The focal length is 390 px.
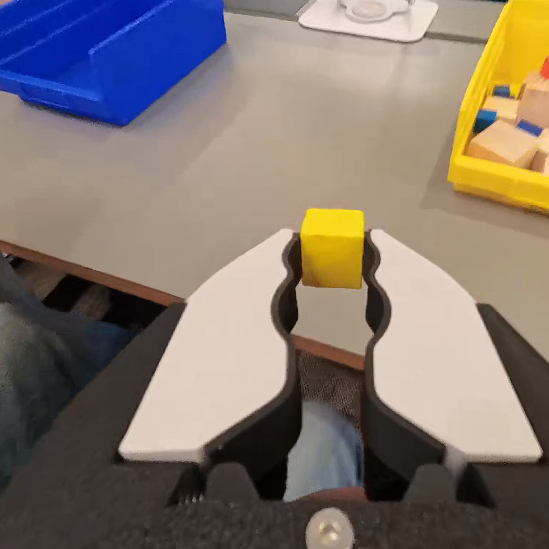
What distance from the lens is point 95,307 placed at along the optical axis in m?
1.259

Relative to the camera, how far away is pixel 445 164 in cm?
43.0

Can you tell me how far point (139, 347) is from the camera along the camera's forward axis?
8.7 cm

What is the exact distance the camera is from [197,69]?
0.629 metres

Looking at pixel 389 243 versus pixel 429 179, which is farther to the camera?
pixel 429 179

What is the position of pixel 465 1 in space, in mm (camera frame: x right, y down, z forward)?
(364, -518, 676)

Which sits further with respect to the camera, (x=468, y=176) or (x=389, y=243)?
(x=468, y=176)

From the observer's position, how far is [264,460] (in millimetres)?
75

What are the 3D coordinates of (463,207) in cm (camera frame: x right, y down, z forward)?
(20.4, -7.2, 38.8)

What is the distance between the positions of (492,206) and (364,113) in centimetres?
22.1

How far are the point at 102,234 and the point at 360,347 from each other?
295 mm

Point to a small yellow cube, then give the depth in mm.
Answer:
(331, 248), 124 mm

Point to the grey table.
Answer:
(322,127)

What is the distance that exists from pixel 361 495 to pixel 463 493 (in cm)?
27.4

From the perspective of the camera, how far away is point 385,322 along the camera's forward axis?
86 millimetres

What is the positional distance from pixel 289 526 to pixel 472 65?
0.681 meters

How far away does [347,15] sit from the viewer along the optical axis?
0.674 meters

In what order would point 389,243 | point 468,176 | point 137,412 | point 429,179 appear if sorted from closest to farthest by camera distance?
point 137,412 < point 389,243 < point 468,176 < point 429,179

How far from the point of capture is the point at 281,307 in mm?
97
